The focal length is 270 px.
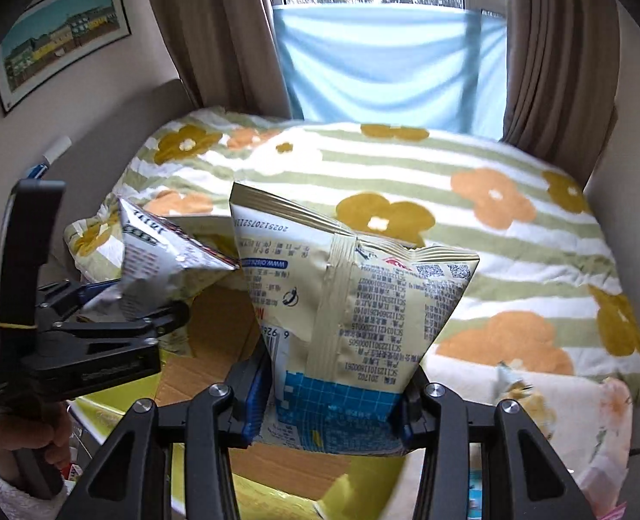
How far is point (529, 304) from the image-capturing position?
1.402ft

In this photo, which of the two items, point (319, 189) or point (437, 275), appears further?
point (319, 189)

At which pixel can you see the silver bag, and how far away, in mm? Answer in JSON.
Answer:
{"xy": [160, 263], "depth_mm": 150}

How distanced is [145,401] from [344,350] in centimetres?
6.9

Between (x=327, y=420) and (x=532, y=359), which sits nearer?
(x=327, y=420)

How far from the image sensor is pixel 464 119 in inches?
41.03

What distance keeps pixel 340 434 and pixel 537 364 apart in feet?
1.539

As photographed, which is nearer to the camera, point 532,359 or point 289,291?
point 289,291

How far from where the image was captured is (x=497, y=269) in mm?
526

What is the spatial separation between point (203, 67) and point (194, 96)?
18.4cm

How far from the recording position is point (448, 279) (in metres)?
0.093

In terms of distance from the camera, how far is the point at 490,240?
576 mm

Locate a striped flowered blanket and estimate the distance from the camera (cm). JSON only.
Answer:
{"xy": [452, 185], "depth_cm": 70.5}

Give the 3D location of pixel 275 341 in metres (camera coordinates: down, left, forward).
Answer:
(0.027, 0.015, 0.085)

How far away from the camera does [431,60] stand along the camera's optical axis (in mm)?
886

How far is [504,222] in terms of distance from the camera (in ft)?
1.970

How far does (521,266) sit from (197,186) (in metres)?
1.007

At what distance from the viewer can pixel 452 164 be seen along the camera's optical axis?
0.760 metres

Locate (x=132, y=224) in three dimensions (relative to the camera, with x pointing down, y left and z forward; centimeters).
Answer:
(-2.6, 12.8, 14.6)
